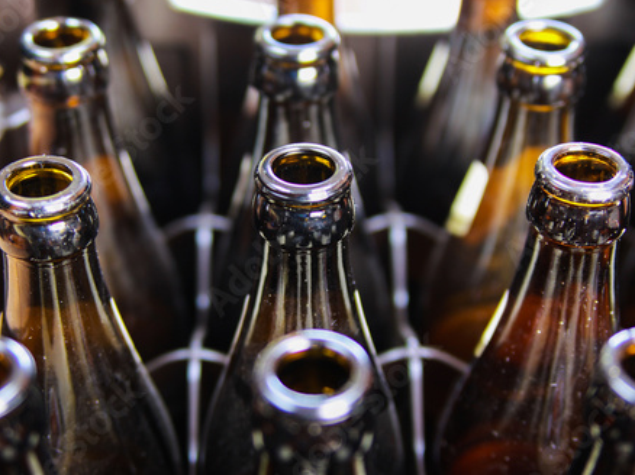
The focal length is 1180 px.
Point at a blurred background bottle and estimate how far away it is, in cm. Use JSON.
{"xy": [500, 183], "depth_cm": 40.3}
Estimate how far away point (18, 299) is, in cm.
32.0
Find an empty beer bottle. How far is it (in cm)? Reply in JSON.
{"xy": [115, 188], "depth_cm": 40.6}
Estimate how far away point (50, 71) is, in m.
0.353
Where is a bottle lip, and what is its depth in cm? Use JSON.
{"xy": [313, 401], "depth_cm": 25.1}
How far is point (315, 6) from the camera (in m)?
0.416
